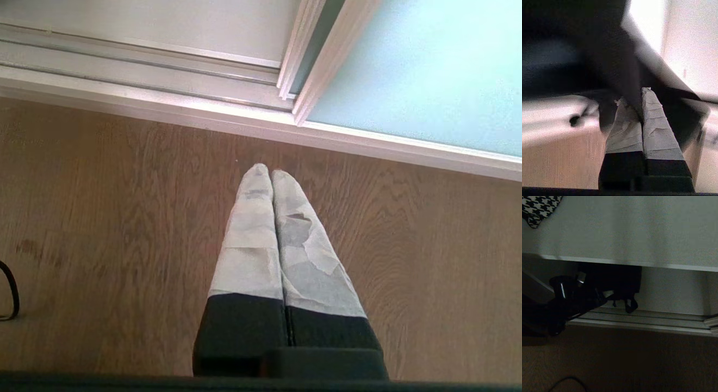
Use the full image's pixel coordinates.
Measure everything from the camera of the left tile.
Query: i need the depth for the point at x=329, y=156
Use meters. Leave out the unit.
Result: 0.600
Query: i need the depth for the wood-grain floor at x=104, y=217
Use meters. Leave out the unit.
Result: 0.536
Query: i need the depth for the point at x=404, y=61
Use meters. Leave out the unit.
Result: 0.347
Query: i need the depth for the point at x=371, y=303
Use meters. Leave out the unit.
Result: 0.577
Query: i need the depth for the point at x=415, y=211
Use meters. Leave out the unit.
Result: 0.608
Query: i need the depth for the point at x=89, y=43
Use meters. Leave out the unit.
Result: 0.504
